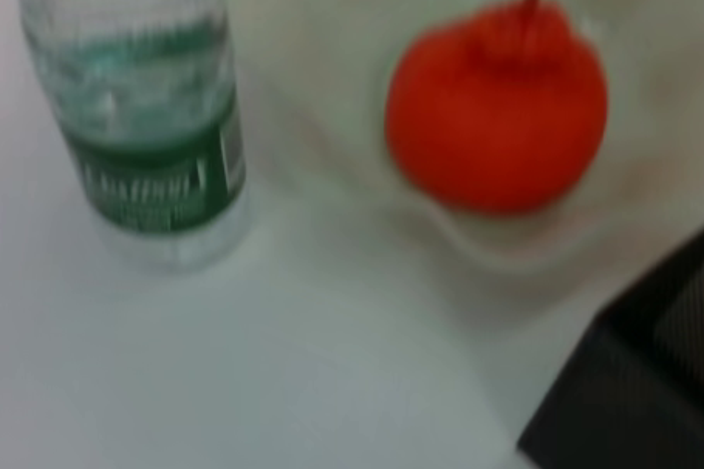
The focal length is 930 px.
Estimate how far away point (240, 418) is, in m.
0.34
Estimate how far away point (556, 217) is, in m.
0.38
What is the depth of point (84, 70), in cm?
26.5
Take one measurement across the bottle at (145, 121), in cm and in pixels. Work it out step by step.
Real size ~ 5.5 cm
Endpoints: (62, 131), (237, 111)
Size in the image = sqrt((237 - 62)**2 + (131 - 111)**2) = 176 px
